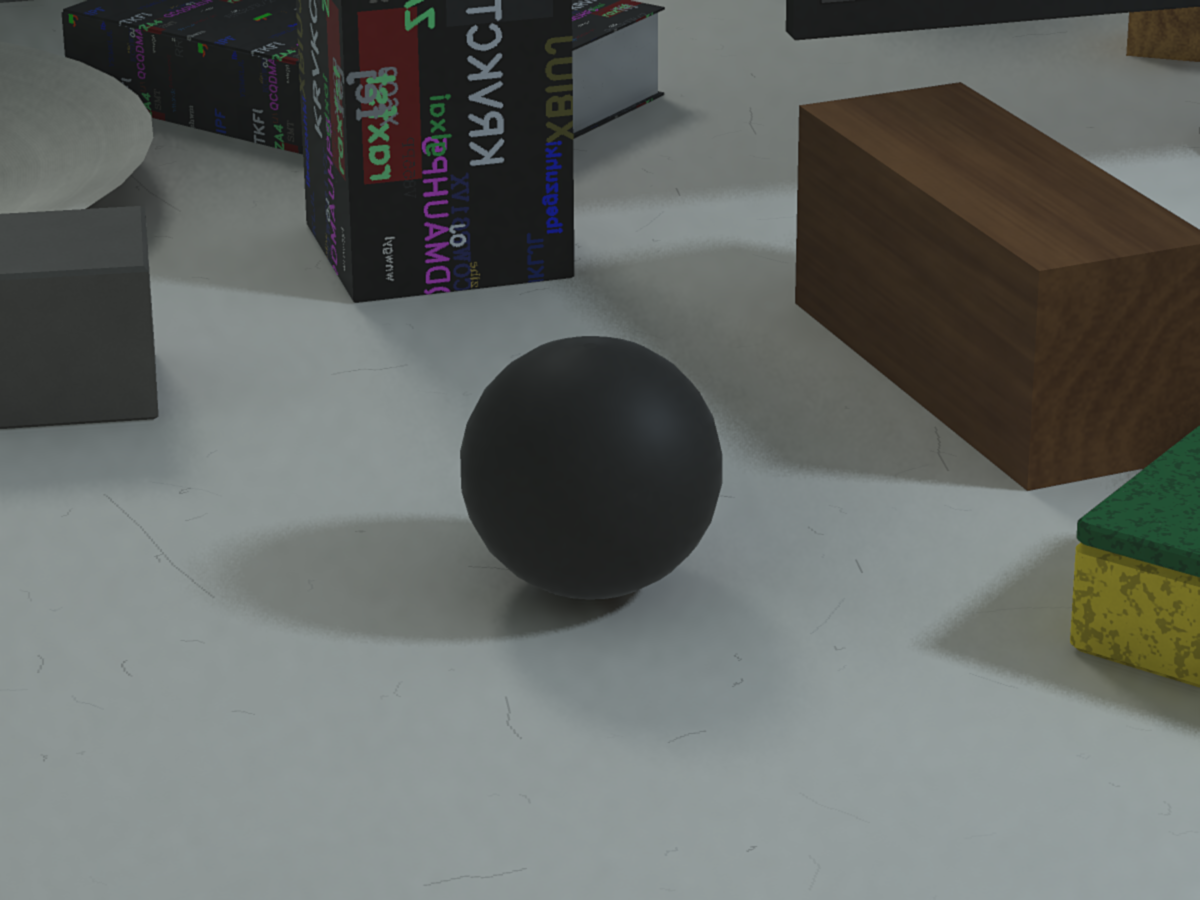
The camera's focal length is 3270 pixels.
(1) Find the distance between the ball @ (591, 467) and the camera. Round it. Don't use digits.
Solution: Eighty centimetres
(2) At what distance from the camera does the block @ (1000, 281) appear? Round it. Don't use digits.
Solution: Eighty-nine centimetres
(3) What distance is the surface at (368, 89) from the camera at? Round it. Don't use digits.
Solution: Ninety-nine centimetres
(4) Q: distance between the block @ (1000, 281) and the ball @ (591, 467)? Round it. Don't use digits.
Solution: Fifteen centimetres
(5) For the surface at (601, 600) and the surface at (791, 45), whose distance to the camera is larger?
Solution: The surface at (791, 45)
